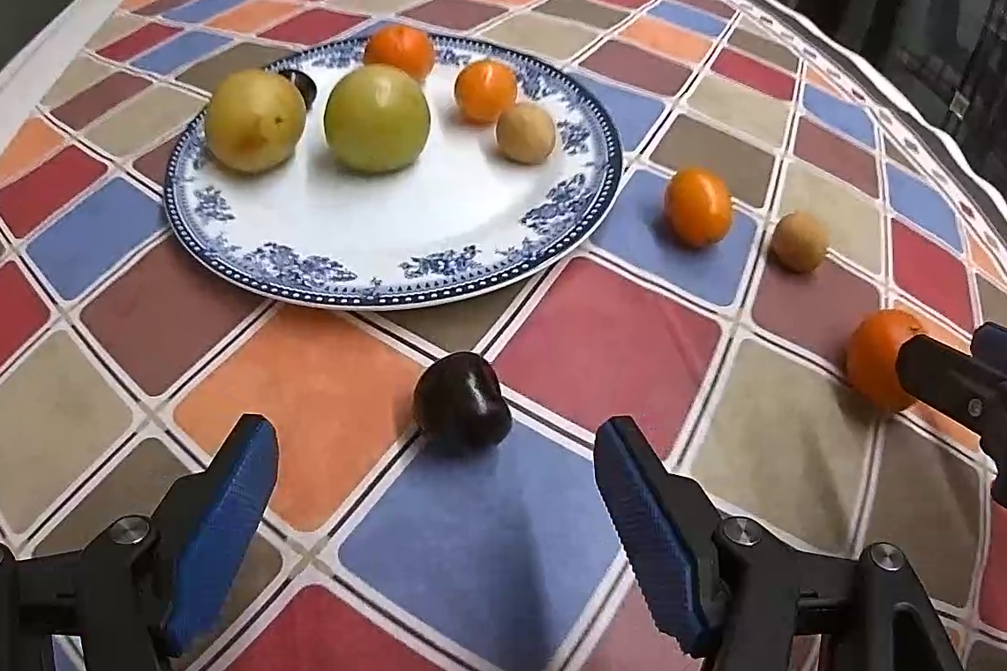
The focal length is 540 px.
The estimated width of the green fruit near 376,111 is 4.7 cm.
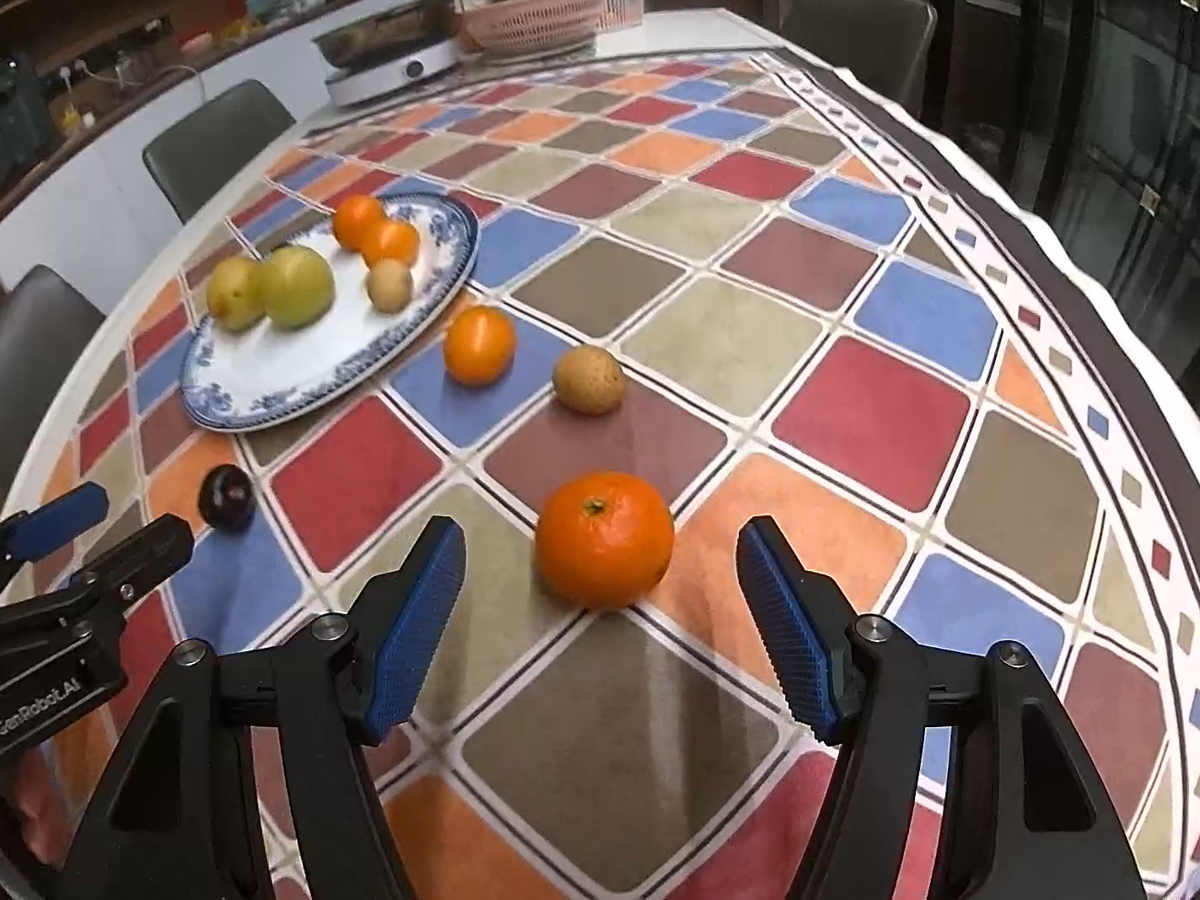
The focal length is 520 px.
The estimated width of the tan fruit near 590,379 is 2.8 cm.
